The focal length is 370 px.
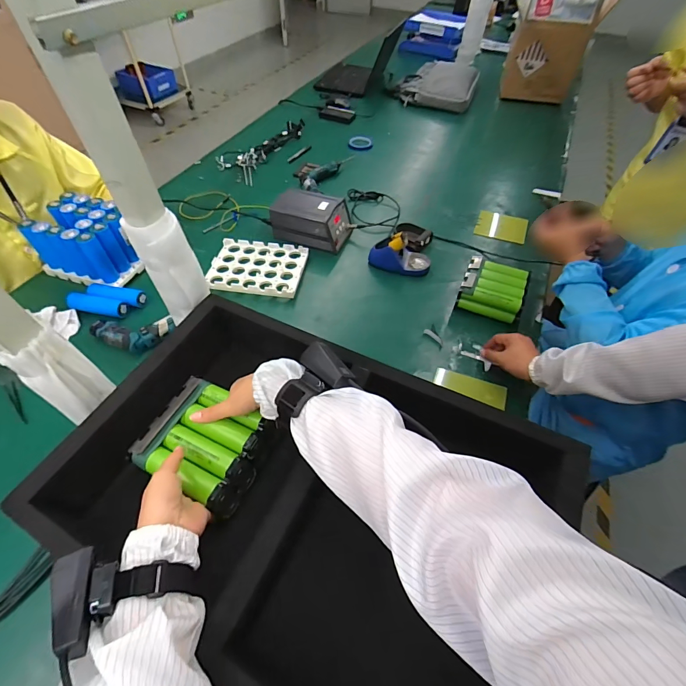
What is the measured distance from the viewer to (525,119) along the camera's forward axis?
1.474 metres

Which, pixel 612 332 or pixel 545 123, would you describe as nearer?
pixel 612 332

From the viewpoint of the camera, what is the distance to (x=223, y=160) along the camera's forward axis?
1.233 meters

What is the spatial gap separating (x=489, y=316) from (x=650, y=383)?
35.2 cm

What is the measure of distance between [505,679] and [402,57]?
2.356m

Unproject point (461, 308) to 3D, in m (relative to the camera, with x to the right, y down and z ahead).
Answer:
(0.274, -0.079, 0.846)

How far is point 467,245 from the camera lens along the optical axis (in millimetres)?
1007

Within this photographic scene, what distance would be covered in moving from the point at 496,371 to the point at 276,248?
61.9 centimetres

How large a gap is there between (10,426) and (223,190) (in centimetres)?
83.5

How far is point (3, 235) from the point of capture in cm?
95.4

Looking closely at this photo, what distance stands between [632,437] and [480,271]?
1.492 ft

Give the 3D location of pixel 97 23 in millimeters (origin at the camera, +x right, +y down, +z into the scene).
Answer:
(-234, -304, 348)

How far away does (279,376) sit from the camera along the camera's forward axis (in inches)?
16.43

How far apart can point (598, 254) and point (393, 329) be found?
48.1cm

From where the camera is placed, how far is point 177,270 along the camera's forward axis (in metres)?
0.541

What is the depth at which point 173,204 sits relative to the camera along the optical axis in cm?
109.6

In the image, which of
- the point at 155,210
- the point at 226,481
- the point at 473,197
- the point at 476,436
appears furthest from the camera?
the point at 473,197

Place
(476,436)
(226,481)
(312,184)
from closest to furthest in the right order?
1. (226,481)
2. (476,436)
3. (312,184)

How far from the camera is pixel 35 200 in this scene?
3.204 feet

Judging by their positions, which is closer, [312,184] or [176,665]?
[176,665]

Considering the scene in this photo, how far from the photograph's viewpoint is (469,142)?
67.95 inches

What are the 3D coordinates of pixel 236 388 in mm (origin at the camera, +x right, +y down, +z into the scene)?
(-134, 58, 463)

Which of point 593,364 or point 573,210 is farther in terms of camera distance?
point 573,210
